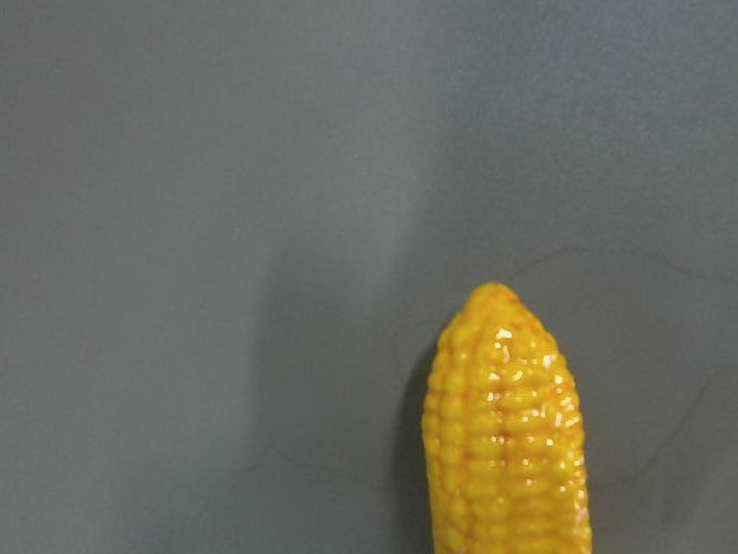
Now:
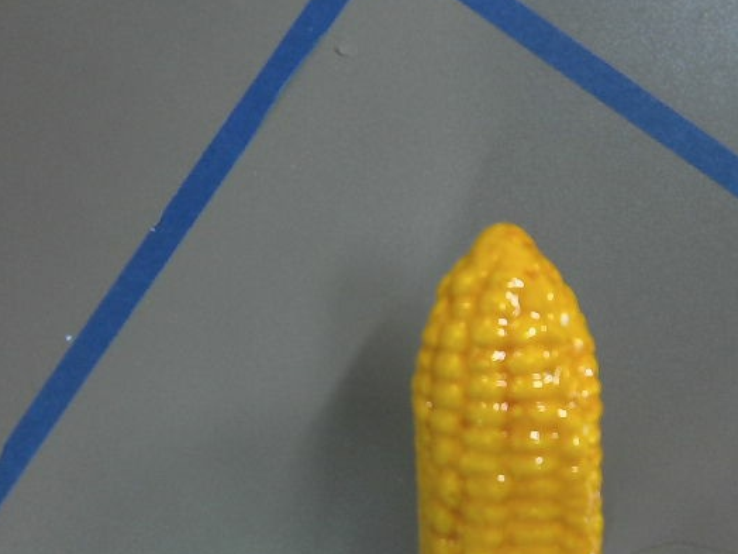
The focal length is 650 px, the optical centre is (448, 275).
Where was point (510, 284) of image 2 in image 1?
moved
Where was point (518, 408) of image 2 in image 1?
moved
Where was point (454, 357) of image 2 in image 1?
moved
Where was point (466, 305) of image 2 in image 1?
moved
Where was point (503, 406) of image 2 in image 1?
moved
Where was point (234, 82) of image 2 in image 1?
out of view
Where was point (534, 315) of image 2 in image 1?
moved
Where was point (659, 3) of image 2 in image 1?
out of view
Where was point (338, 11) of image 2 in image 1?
out of view
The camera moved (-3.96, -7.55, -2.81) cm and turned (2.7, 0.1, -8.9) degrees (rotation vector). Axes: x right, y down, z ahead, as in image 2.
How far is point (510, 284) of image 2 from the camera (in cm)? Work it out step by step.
Match in image 1: it moved, so can't triangulate
Depth by eye ~ 13.1 cm
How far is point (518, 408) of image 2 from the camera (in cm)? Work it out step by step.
Match in image 1: it moved, so can't triangulate
Depth by eye ~ 12.6 cm
